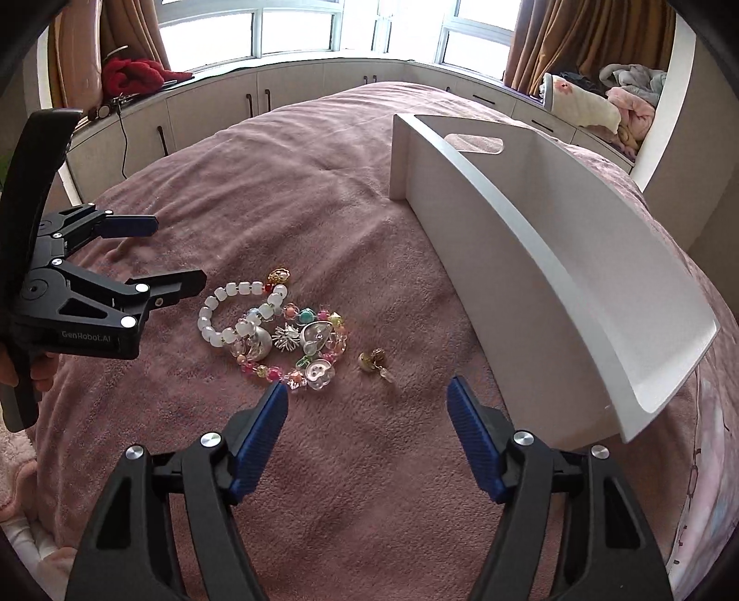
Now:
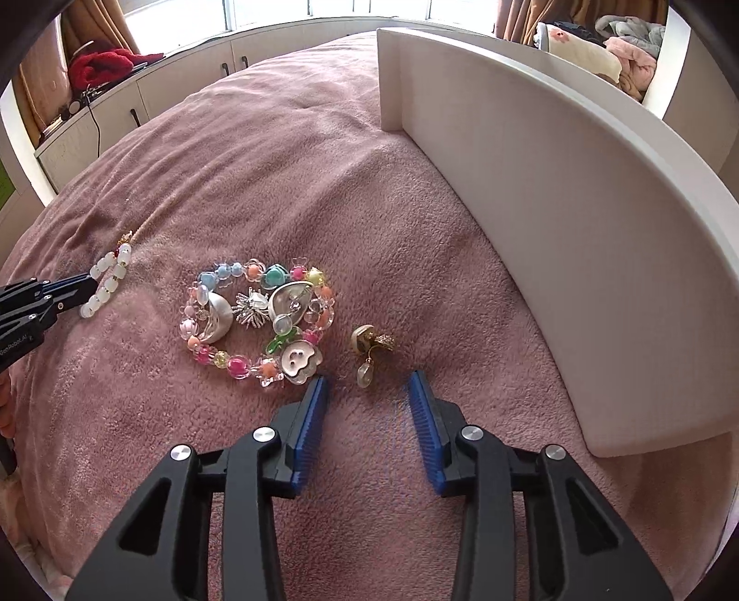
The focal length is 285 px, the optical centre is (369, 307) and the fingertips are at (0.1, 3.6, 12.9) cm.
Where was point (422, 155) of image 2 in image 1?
[418, 226]
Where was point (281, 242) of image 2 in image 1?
[310, 293]
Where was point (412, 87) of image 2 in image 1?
[416, 172]
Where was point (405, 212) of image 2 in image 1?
[401, 277]
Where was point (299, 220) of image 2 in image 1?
[323, 277]
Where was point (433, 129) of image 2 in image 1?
[429, 209]
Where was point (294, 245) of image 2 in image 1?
[319, 296]
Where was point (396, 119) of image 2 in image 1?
[401, 192]
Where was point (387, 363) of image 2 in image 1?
[381, 379]
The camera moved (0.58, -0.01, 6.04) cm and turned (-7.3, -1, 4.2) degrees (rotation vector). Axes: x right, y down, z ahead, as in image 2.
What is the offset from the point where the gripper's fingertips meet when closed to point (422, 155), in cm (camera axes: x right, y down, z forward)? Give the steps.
Match in image 1: (418, 226)
Lens distortion: too large to triangulate
Depth by eye ≈ 19.1 cm
Right of the camera ≈ 4.0 cm
Down from the camera ≈ -11.6 cm
Offset = (right, down, depth) - fingertips = (4.0, -11.6, 19.1) - (0.1, 3.6, 12.9) = (3.9, -15.2, 6.2) cm
Between the fingers? no
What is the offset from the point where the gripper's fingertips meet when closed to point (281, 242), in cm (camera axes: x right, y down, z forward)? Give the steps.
Match in image 1: (310, 293)
Lens distortion: too large to triangulate
Depth by eye ≈ 14.4 cm
Right of the camera ≈ -4.7 cm
Down from the camera ≈ -3.5 cm
Offset = (right, down, depth) - fingertips = (-4.7, -3.5, 14.4) - (0.1, 3.6, 12.9) = (-4.8, -7.1, 1.5) cm
Between the fingers? no
